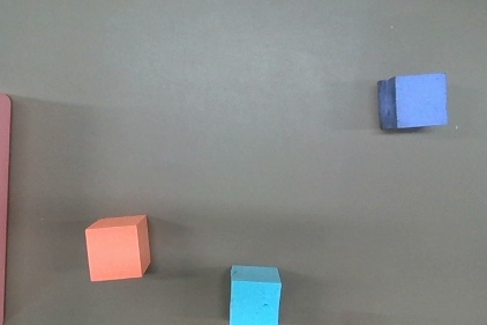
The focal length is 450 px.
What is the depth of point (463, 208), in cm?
58.2
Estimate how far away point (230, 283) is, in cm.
58.3
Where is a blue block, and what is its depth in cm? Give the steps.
Location: (254, 283)
Edge pixels: (231, 297), (279, 299)
Apparent size = √((279 − 231)² + (299 − 297)²) = 48 px
Physical size ≈ 5.7 cm
Distance from the camera = focal length × physical size / apparent size = 450 × 5.7 / 48 = 53.4 cm
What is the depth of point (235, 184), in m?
0.570
